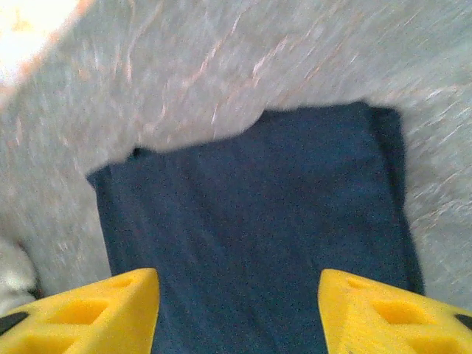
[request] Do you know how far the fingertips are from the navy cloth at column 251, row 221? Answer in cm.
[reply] Distance is 10.7 cm.
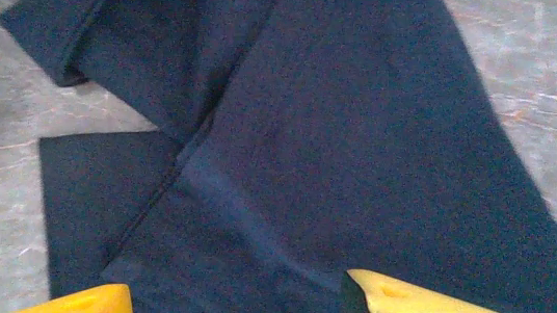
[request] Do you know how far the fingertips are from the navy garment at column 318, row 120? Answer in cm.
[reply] Distance is 13.2 cm.
